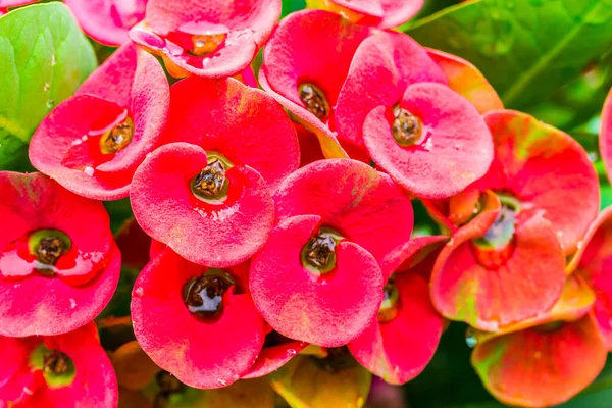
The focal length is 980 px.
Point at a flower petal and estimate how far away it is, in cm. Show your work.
Position in the image: (196, 215)
Edges: (134, 176), (265, 239)
Apparent size = √((265 - 134)² + (239 - 176)²) = 145 px
Real size ≈ 2.0 cm
Distance from the camera = focal length × real size / apparent size = 980 × 2.0 / 145 = 13.5 cm
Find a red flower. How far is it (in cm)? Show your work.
Position in the image: (515, 225)
Edges: (474, 325), (556, 130)
Apparent size = √((556 - 474)² + (325 - 130)²) = 212 px
Real size ≈ 3.5 cm
Distance from the camera = focal length × real size / apparent size = 980 × 3.5 / 212 = 16.2 cm
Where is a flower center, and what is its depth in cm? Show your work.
Position in the image: (498, 237)
Edges: (486, 267), (514, 199)
Apparent size = √((514 - 486)² + (267 - 199)²) = 74 px
Real size ≈ 1.2 cm
Distance from the camera = focal length × real size / apparent size = 980 × 1.2 / 74 = 15.9 cm
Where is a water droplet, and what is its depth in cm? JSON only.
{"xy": [207, 294], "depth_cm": 14.4}
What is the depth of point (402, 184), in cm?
14.3
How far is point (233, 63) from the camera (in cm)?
14.0
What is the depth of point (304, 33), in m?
0.150
